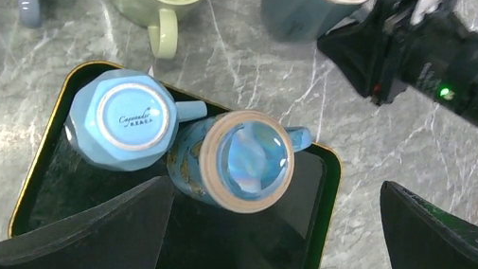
> After turning the image 90 degrees clockwise, is the light blue mug @ (x=129, y=116) above or below the upright butterfly-patterned mug @ (x=245, y=164)?
Above.
> To push the light blue mug @ (x=129, y=116) toward the upright butterfly-patterned mug @ (x=245, y=164), which side of the light blue mug @ (x=129, y=116) does my hand go on, left or right, from the camera's view?
Left.
